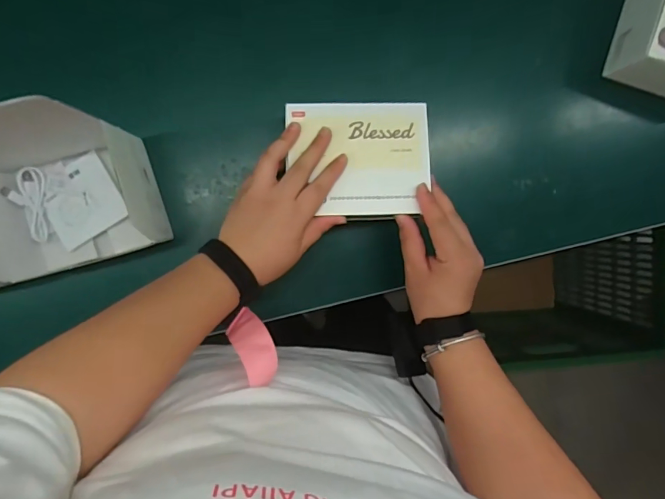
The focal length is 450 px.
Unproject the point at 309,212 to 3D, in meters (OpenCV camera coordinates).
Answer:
(-0.022, -0.035, 0.420)

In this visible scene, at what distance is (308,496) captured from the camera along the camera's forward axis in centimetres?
19.2

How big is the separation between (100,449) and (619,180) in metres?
0.636

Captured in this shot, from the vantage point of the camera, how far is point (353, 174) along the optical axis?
1.454 feet

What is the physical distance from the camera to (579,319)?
1212 mm

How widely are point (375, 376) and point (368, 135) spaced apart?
25.3 centimetres

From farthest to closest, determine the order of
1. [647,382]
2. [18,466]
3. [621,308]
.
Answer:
[647,382], [621,308], [18,466]

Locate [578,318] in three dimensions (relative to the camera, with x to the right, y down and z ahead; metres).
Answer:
(0.671, 0.187, 1.213)

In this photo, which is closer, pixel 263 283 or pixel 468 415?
pixel 468 415

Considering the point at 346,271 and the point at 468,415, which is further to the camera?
the point at 346,271

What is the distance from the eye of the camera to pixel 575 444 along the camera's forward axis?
174.0 cm

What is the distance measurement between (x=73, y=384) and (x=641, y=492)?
6.268 ft

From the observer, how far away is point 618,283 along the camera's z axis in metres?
1.051

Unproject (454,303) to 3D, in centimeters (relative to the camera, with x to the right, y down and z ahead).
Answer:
(11.8, 5.2, 43.2)

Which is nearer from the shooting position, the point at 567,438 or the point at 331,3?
the point at 331,3

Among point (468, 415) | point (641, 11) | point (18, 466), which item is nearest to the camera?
point (18, 466)

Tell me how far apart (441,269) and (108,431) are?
12.12 inches

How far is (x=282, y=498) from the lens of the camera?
18.6 cm

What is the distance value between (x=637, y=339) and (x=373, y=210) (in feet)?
2.949

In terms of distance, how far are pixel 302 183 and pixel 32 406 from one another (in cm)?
26.9

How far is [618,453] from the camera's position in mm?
1609

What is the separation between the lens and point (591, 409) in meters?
1.678

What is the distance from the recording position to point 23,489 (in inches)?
8.98
